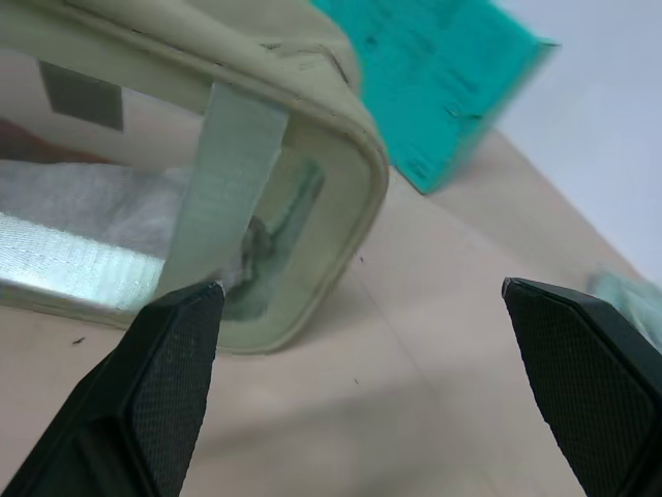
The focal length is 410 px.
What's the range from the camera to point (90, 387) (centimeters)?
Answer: 6
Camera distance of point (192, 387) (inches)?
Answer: 3
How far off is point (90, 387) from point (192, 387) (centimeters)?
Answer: 2
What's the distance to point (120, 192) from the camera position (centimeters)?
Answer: 19
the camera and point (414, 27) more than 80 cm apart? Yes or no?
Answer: no
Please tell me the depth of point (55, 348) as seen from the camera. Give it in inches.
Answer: 8
